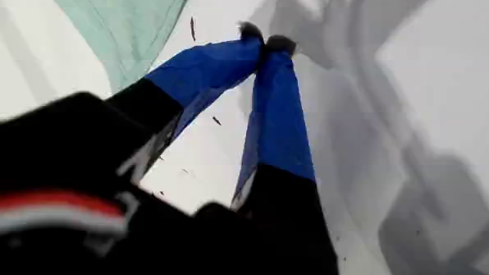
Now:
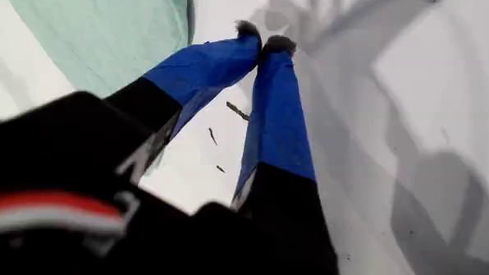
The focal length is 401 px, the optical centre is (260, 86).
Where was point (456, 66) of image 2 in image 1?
out of view
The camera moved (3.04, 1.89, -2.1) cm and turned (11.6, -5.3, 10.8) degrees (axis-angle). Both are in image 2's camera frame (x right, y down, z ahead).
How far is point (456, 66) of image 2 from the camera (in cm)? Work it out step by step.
Same point in image 1: out of view, so can't triangulate
Depth by eye ~ 13.0 cm
